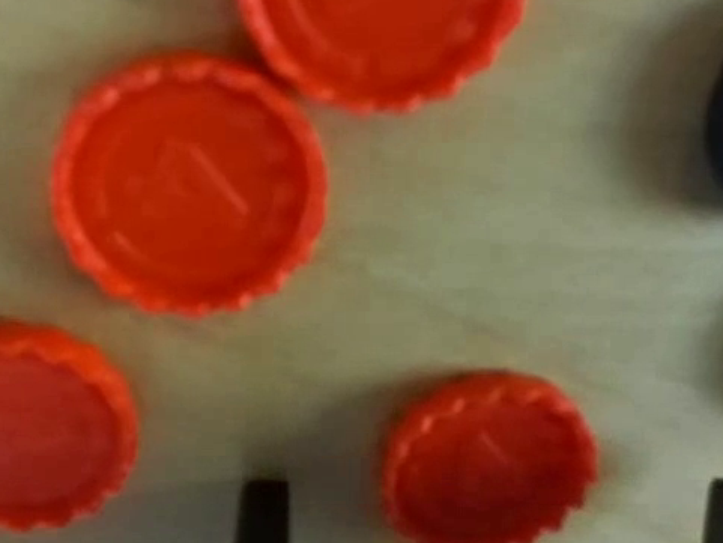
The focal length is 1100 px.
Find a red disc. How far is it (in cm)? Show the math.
Position in the image: (495, 445)
Opposite edges: (384, 464), (595, 464)
Apparent size = 595 − 384 = 211 px
Real size ≈ 3.2 cm
Distance = focal length × real size / apparent size = 1100 × 3.2 / 211 = 16.7 cm
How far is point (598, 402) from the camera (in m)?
0.162
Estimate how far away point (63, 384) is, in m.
0.143
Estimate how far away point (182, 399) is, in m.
0.154
